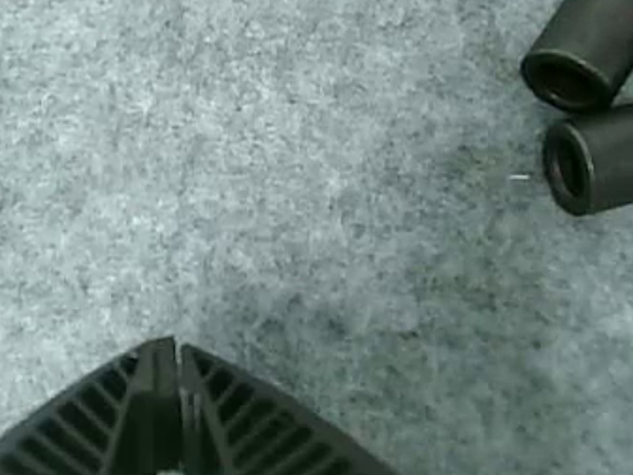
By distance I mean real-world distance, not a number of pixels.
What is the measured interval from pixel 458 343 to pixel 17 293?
8.3cm

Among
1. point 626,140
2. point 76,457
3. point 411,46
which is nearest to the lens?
point 76,457

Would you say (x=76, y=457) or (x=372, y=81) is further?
(x=372, y=81)

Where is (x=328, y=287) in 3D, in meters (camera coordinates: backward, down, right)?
(-0.161, 0.009, 0.002)

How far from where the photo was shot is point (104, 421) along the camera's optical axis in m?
0.111

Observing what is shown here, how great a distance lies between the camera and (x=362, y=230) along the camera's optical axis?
164mm

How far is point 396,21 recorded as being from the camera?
17.5cm

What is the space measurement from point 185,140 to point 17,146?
0.110 feet

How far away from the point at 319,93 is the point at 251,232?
0.105 ft

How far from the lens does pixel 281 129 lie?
6.63 inches

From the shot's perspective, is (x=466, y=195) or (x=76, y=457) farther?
(x=466, y=195)

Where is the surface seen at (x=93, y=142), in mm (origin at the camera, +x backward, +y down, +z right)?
(-165, -19, -44)

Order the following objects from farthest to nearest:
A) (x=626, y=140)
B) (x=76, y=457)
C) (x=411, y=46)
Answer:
(x=411, y=46), (x=626, y=140), (x=76, y=457)

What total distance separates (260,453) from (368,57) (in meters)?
0.096

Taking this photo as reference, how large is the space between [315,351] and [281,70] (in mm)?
57

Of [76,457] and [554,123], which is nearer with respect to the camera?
[76,457]

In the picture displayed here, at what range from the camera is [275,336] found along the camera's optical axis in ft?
0.517

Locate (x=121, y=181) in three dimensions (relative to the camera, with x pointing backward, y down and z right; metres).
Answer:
(-0.164, -0.011, -0.038)

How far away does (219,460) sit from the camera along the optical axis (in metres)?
0.100

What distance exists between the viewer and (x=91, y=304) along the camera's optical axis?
0.516 feet

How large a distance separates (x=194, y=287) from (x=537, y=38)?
8.0 centimetres

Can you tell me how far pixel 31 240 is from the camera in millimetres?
160

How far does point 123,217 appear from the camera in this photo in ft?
0.531
